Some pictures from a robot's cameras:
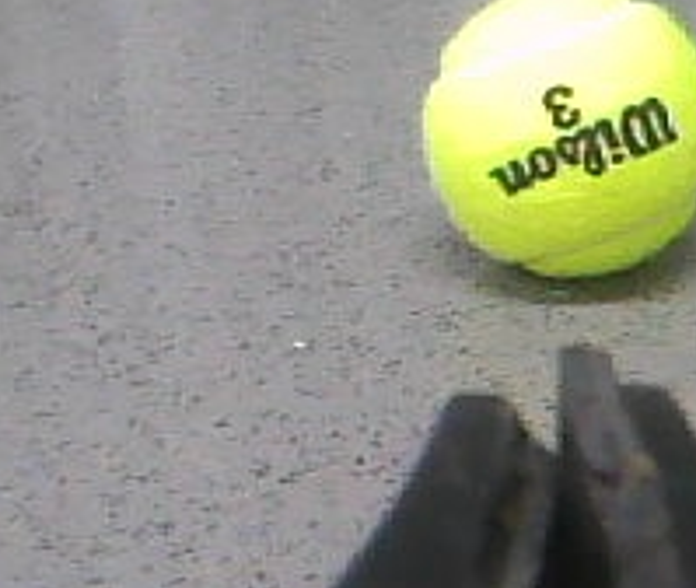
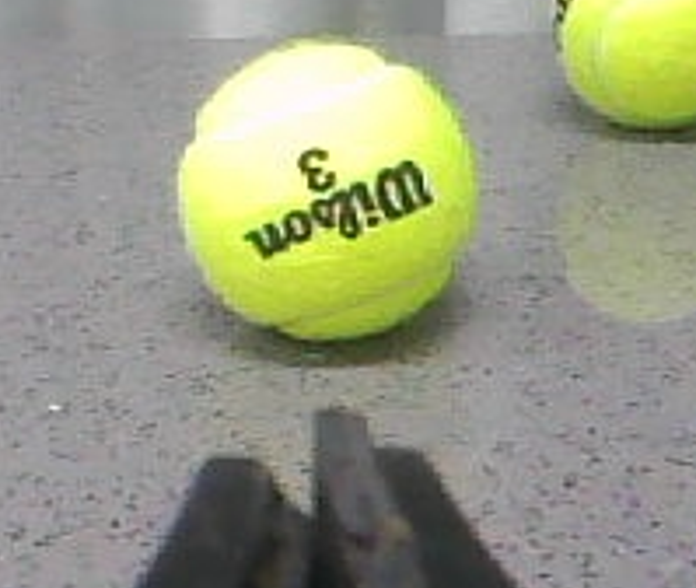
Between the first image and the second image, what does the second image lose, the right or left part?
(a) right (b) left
(b)
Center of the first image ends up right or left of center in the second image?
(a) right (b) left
(b)
